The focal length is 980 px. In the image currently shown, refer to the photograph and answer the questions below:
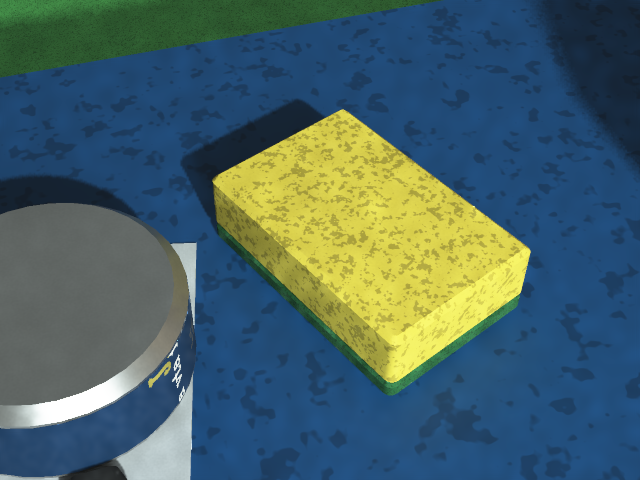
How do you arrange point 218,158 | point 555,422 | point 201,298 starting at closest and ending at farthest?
1. point 555,422
2. point 201,298
3. point 218,158

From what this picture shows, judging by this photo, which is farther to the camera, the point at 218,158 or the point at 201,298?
the point at 218,158

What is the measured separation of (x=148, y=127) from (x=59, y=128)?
0.036 m

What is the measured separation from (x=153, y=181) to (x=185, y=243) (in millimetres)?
37

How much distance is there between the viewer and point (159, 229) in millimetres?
356

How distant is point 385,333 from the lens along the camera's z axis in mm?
289

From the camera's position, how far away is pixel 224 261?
346mm

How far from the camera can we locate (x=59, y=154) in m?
0.383

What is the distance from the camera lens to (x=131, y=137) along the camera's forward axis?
391 millimetres

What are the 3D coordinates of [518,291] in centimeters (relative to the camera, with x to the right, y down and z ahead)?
(6.5, 1.7, 32.4)

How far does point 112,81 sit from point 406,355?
0.638 feet

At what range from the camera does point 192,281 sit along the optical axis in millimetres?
338

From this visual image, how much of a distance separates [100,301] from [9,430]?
0.147 ft

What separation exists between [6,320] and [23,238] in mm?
32

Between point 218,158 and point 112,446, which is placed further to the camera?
point 218,158

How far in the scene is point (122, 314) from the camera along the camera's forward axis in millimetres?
283

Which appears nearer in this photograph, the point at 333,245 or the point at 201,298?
the point at 333,245

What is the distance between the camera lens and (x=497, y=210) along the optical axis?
0.364 metres

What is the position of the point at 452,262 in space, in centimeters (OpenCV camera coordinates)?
(4.1, 0.7, 30.7)

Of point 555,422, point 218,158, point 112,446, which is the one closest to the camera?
point 112,446

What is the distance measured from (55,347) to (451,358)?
124 millimetres

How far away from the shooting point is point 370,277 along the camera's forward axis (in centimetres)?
30.3

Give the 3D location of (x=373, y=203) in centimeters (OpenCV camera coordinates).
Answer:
(1.8, -1.2, 32.5)
